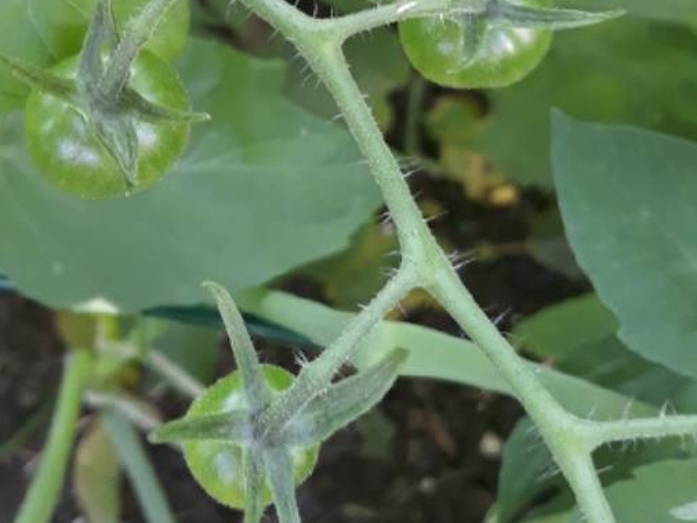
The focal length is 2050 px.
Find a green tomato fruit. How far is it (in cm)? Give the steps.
Position in the image: (83, 148)
Opposite edges: (32, 156), (188, 108)
Size in pixels = √((188 − 32)² + (156 − 108)²) = 163 px
Real size ≈ 1.6 cm
Distance = focal length × real size / size in pixels = 2050 × 1.6 / 163 = 20.1 cm
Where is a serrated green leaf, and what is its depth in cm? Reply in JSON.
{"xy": [198, 204], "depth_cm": 26.5}
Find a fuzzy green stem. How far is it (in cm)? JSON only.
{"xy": [43, 480], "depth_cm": 29.7}
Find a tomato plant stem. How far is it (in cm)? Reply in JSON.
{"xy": [443, 283], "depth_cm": 19.3}
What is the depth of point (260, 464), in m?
0.18
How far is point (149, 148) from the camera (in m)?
0.20
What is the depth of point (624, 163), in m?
0.24
